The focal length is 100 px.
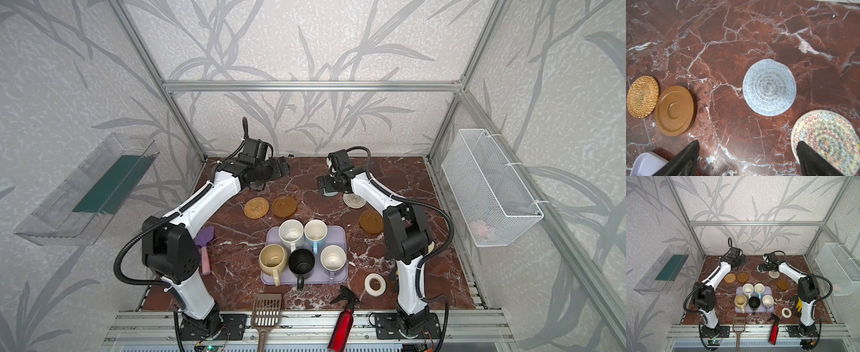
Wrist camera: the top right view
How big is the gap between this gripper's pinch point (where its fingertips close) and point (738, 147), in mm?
123

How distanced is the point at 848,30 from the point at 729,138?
30.7cm

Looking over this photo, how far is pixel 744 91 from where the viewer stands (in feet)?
0.683

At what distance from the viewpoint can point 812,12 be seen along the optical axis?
0.205 m

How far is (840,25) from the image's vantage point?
188mm

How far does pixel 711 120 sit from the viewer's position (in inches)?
8.75

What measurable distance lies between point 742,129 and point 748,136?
1.7cm

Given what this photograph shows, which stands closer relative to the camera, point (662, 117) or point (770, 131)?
point (770, 131)

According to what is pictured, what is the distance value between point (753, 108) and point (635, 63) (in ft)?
1.239

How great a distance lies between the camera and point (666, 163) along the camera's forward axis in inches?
8.75

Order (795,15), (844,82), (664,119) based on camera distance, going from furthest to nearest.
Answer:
(664,119) > (795,15) > (844,82)

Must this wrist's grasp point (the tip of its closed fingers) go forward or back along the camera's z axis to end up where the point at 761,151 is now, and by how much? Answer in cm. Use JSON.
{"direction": "forward", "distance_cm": 9.5}

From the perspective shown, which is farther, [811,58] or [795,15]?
[795,15]

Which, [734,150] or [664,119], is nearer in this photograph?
[734,150]

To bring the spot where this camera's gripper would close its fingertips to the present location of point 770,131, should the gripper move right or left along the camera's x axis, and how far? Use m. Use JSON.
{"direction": "right", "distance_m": 0.051}

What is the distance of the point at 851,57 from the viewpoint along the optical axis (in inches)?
6.93

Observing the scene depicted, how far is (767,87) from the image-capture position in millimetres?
199

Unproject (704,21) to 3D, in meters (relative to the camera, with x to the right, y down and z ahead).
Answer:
(-0.102, -0.165, 0.270)

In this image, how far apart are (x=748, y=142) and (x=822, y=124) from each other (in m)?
0.137

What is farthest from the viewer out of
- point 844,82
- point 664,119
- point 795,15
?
point 664,119

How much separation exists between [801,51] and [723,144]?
0.796ft

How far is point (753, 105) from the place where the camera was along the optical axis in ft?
0.654

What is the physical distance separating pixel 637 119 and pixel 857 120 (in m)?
0.490

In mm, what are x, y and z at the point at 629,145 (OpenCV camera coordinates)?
(-296, 142, 268)

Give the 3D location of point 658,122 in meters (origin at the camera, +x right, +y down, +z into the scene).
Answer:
(-0.203, 0.077, 0.244)

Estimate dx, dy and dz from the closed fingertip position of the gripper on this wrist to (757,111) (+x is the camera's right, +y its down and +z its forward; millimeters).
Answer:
(26, -7, 102)

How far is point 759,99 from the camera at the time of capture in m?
0.199
